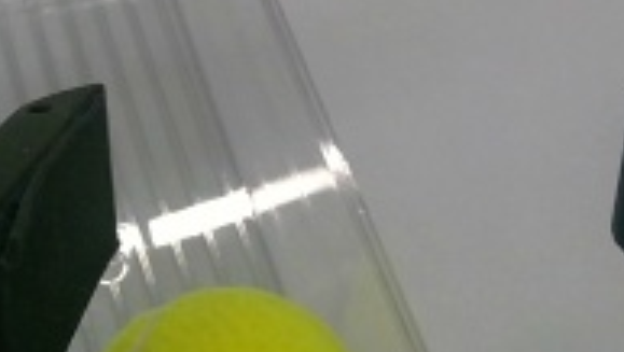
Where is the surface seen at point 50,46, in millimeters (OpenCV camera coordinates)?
(-86, -43, 226)

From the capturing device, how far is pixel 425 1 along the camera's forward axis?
265 mm

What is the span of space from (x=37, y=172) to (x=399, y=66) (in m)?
0.192

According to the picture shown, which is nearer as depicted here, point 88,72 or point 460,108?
point 88,72

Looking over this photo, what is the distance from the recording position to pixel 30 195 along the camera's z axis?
73mm

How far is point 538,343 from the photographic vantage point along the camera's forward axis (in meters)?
0.230

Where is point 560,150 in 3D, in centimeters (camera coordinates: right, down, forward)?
(9.0, -1.0, 25.6)

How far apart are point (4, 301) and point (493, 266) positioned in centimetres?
19.1

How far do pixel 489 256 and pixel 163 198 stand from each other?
10.8cm

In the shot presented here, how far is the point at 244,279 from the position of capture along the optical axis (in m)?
0.217

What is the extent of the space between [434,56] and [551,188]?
6.3 cm

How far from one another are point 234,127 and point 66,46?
62 mm

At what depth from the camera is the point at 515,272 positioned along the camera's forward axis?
0.236 meters

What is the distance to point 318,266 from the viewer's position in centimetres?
22.2

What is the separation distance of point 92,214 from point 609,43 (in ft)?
0.808

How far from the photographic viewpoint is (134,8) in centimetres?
23.8

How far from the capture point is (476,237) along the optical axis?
0.238 m

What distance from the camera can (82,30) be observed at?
23.1 centimetres

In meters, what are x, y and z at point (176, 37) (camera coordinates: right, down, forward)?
(-0.047, -0.048, 0.238)

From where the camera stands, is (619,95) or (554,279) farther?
(619,95)
